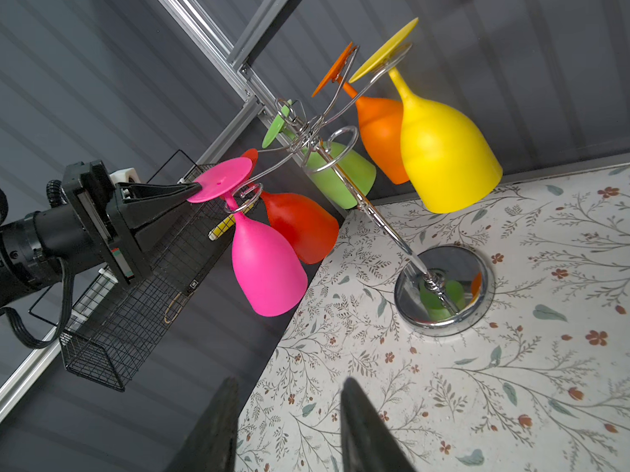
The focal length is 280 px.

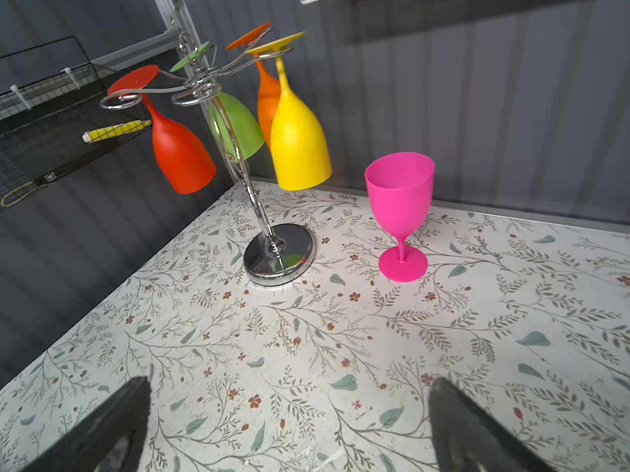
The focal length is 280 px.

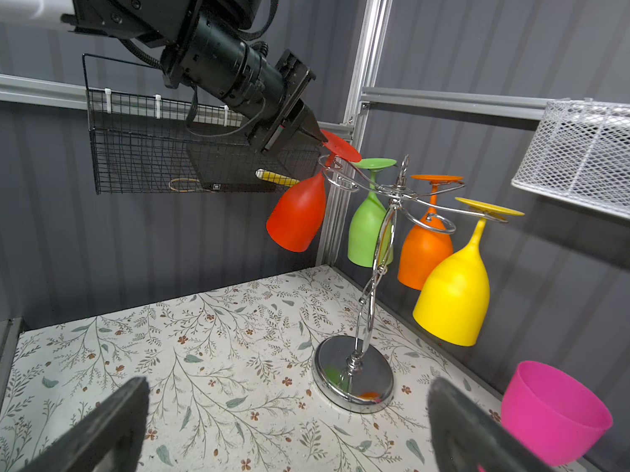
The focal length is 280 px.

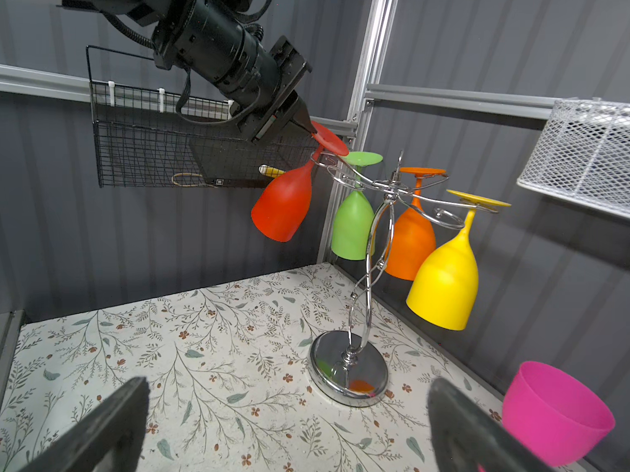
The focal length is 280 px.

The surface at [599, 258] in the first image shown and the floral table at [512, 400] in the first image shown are 19 cm apart.
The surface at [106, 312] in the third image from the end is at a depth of 56 cm.
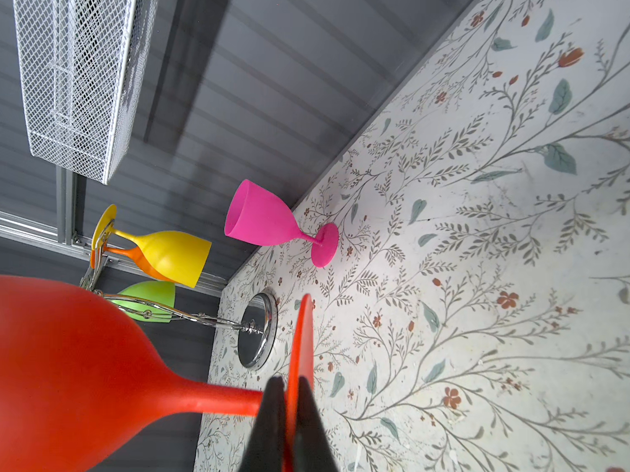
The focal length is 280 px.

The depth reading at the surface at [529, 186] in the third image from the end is 41 cm.
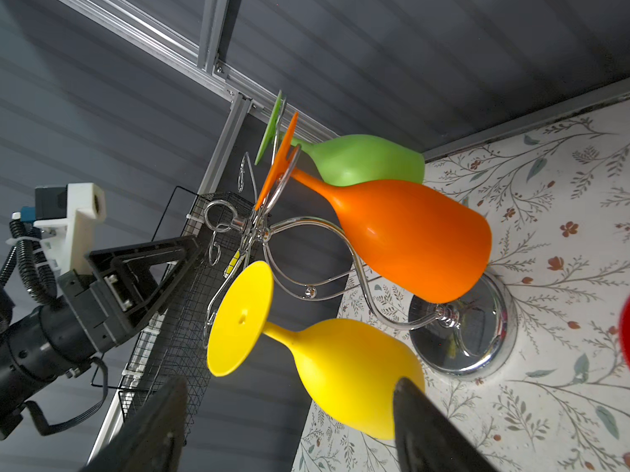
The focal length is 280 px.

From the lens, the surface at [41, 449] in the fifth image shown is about 8 cm away.
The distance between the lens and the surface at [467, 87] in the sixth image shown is 46 cm.
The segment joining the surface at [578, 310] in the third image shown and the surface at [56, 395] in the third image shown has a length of 80 cm.
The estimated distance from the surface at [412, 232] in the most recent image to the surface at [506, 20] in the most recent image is 31 cm.
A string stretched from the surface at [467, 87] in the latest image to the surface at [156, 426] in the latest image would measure 54 cm.
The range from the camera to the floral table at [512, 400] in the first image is 34 cm.
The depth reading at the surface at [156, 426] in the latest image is 7 cm.
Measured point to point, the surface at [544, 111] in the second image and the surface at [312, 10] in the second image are 39 cm apart.
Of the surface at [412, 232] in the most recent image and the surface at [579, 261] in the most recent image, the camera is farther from the surface at [579, 261] in the most recent image.
